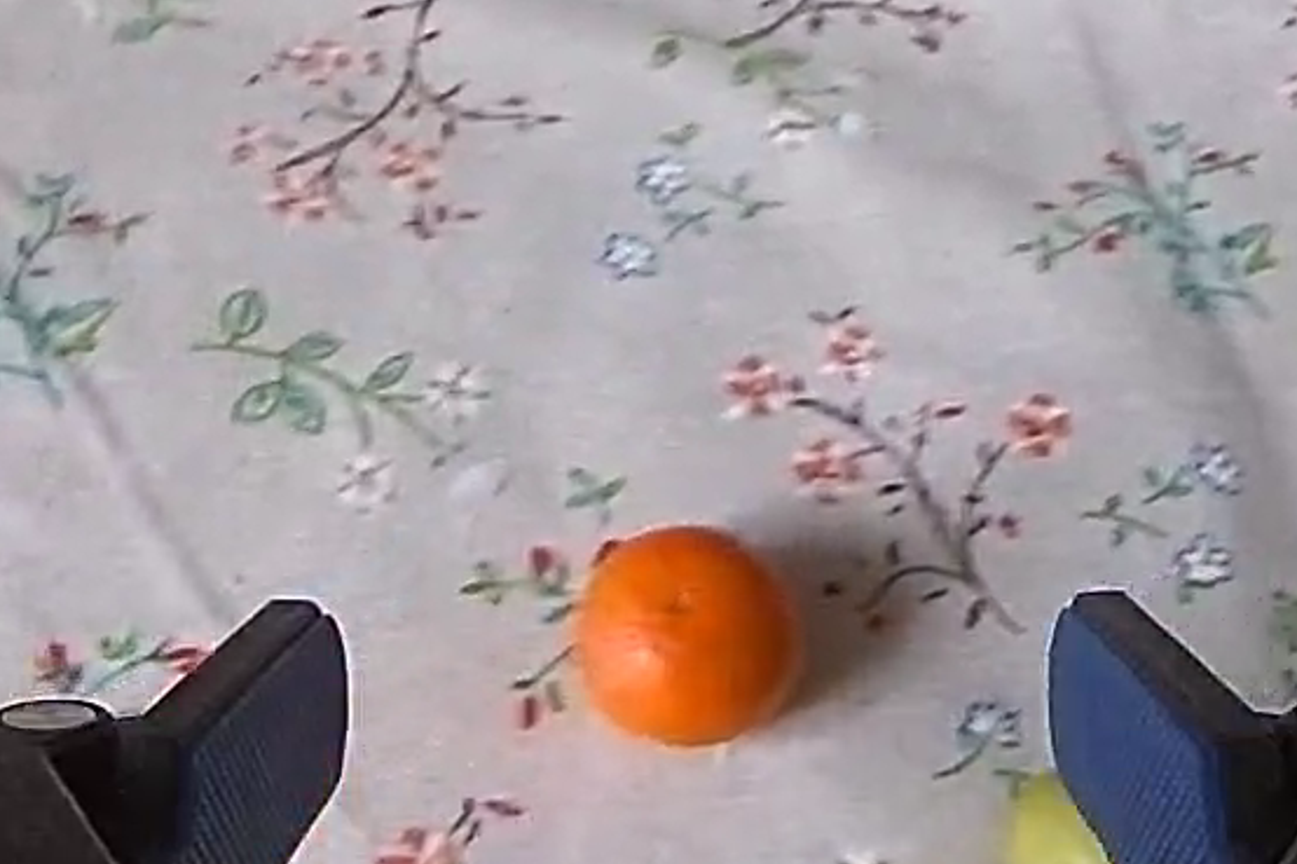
The width of the loose mandarin located at (x=687, y=635) is 3.0 cm.
Relative to the camera, the counter located at (x=143, y=284) sits at a depth of 27.1 cm.
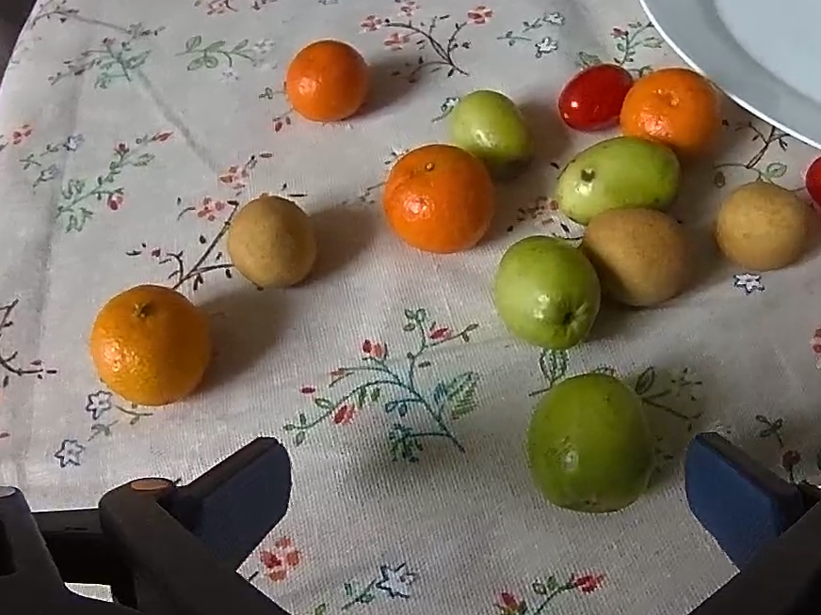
The width of the green fruit located at (x=590, y=442) is 2.9 cm.
Relative to the camera, the green fruit located at (x=590, y=442) sits at a depth of 15.2 cm.
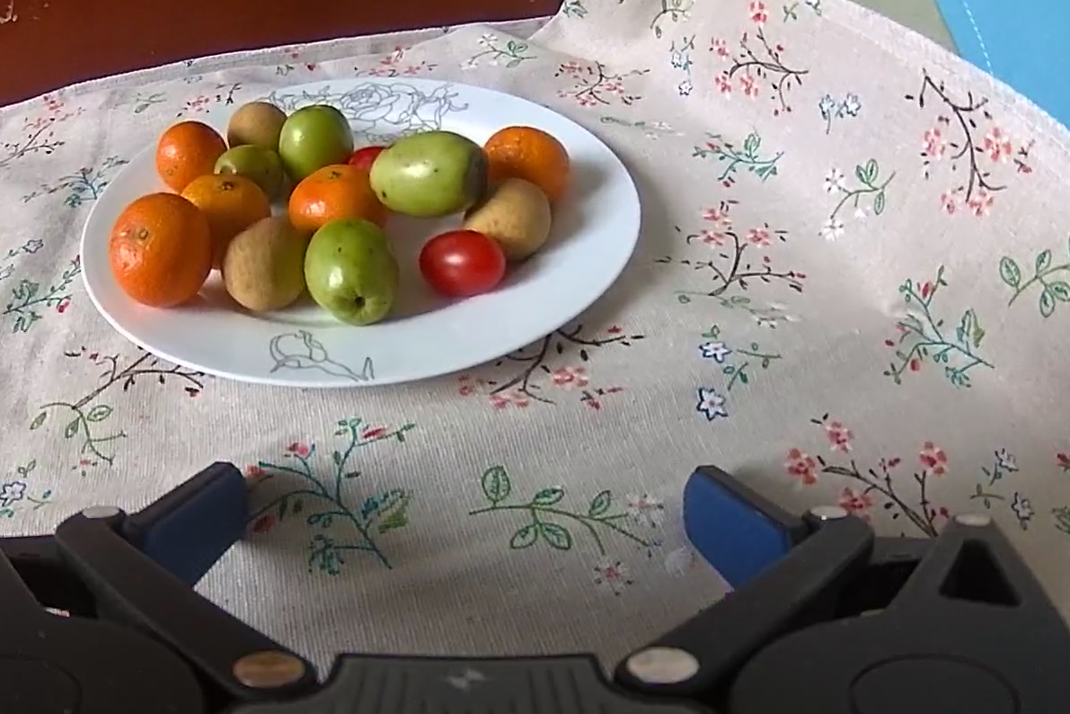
The width of the red tomato located at (x=463, y=262) is 2.5 cm.
Relative to the camera, the white plate located at (x=564, y=287) sits at a depth of 20.0 cm.
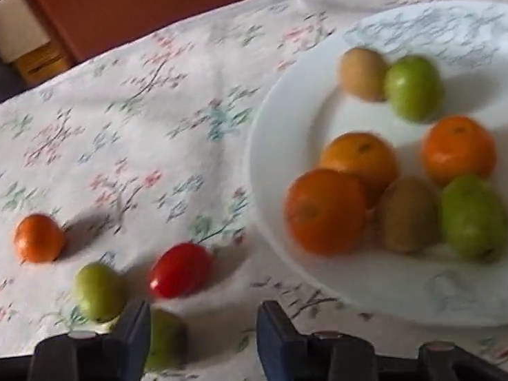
The width of the cherry tomato located at (x=180, y=270) is 3.1 cm.
Relative to the camera, the green fruit located at (x=166, y=339) sits at a depth of 19.8 cm.
